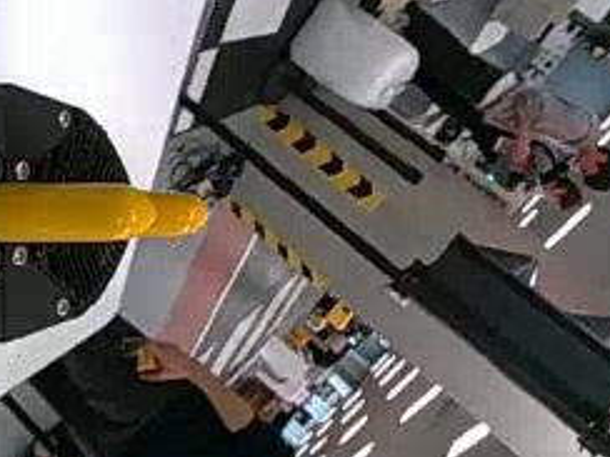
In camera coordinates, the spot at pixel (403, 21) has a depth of 3.1 m.
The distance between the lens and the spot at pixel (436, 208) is 2.7 m.
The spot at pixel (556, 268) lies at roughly 2.8 m from the camera.
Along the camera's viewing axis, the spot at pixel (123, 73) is 0.6 m out.
